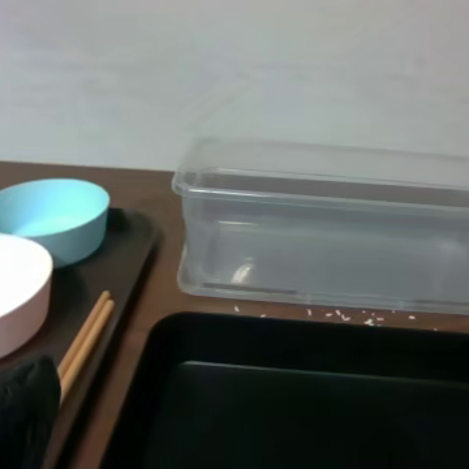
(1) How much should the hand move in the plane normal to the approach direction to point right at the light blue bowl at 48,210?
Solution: Move the gripper 22.6 cm left and 9.4 cm down.
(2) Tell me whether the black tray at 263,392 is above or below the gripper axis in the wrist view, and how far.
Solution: Nudge it 15.1 cm down.
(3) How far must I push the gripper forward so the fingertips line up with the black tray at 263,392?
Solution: 14.9 cm ahead.
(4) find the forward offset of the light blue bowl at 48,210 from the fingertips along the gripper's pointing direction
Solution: 34.6 cm forward.
